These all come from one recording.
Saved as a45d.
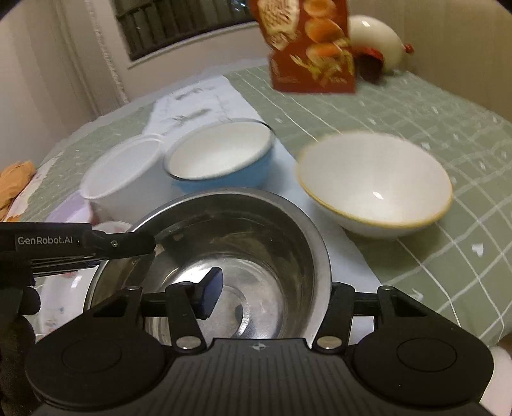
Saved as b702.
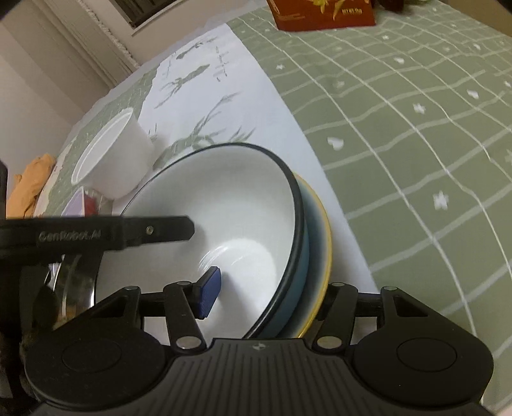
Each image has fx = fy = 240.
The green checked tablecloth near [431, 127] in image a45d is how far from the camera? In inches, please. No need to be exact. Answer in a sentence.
Along the camera's viewing axis, the green checked tablecloth near [431, 127] in image a45d is 13 in out.
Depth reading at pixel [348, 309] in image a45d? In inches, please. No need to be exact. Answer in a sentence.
As far as I can tell, pixel [348, 309] in image a45d is 3 in from the camera.
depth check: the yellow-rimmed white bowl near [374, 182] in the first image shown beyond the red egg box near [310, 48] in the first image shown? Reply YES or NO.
NO
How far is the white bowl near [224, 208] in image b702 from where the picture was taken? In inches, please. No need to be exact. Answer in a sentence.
The z-distance from the camera to the white bowl near [224, 208] in image b702 is 6 in.
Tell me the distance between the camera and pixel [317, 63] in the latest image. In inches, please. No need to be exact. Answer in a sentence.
Pixel [317, 63] in the latest image lies at roughly 11 in from the camera.
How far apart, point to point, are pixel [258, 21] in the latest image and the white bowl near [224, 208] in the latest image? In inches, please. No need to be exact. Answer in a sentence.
From pixel [258, 21] in the latest image to the white bowl near [224, 208] in the latest image it is 28 in.
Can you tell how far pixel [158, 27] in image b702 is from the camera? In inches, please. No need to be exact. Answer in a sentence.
In camera coordinates, pixel [158, 27] in image b702 has a depth of 57 in.
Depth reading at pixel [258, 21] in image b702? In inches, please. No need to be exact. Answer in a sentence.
Pixel [258, 21] in image b702 sits 22 in from the camera.
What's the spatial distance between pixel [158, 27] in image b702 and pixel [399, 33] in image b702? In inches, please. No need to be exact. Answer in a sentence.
Measured in 3D, the distance from pixel [158, 27] in image b702 to pixel [399, 33] in image b702 is 82 in.
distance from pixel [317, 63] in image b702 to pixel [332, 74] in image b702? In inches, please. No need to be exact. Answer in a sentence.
The segment joining pixel [317, 63] in image b702 and pixel [332, 74] in image b702 has a length of 2 in.
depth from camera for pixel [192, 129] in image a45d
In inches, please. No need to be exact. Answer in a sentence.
The z-distance from the camera to pixel [192, 129] in image a45d is 20 in.
